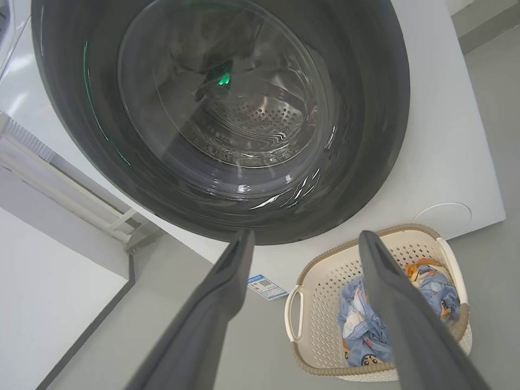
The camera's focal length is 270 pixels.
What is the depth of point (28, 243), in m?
1.205
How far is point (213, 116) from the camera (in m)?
0.438
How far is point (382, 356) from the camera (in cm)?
45.3
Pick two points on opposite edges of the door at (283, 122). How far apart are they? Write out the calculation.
Actual span ≈ 47.4 cm
Edges: (62, 122), (407, 122)
Span in pixels = 407 − 62 = 345 px
